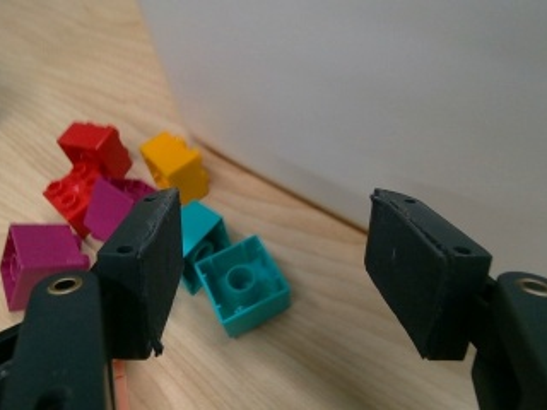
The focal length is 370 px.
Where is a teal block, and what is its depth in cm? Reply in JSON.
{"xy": [240, 274], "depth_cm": 16.3}
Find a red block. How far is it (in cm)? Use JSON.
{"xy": [88, 142], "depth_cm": 21.6}
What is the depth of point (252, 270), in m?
0.160
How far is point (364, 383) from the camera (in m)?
0.148
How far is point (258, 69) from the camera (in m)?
0.144
